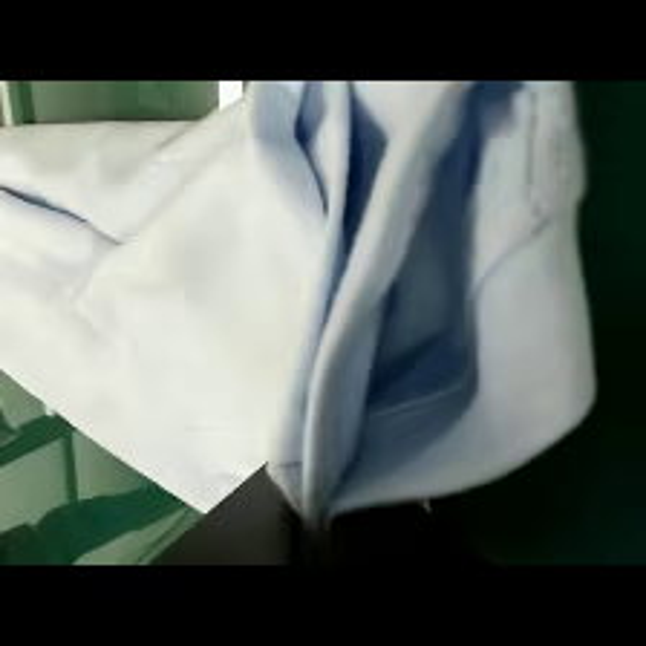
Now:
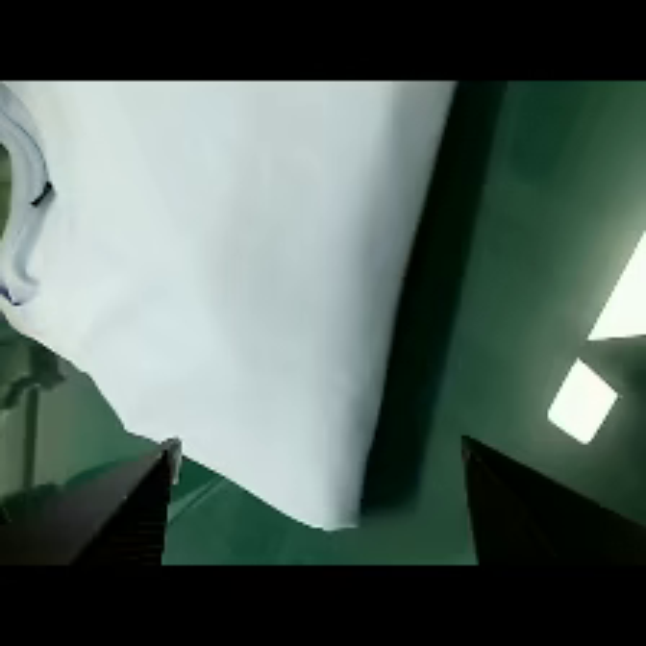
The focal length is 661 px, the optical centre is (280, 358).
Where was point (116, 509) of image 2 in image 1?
on the gripper
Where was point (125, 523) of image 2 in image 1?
on the gripper
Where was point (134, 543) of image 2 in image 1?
on the gripper
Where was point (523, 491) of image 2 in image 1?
on the gripper
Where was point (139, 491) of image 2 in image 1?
on the gripper
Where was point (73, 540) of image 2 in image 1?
on the gripper
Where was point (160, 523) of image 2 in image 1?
on the gripper
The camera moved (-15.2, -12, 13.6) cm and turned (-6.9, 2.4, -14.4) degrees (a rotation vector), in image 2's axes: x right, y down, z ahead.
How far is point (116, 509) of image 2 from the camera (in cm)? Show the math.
In image 1: it moves with the camera, so can't triangulate
Estimated depth ≈ 12.8 cm
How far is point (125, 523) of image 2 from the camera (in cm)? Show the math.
In image 1: it moves with the camera, so can't triangulate
Estimated depth ≈ 13.4 cm
